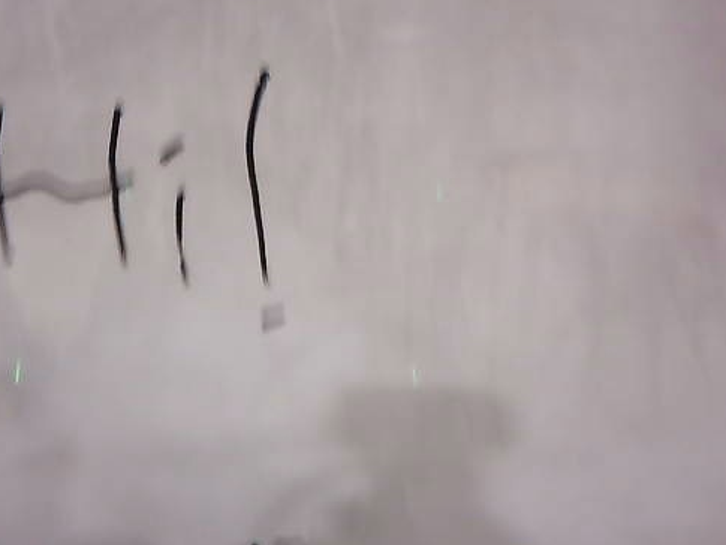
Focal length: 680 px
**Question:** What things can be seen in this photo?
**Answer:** A pale, smudged surface like a whiteboard with "Hi!" written on it, and a soft shadow near the bottom.

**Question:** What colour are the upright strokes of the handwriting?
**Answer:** The upright strokes are black.

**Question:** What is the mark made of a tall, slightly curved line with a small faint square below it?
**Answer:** An exclamation mark

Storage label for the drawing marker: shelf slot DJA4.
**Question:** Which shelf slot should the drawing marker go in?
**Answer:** The drawing marker should go in shelf slot DJA4.

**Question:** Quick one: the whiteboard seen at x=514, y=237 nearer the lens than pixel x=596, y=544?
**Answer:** Yes.

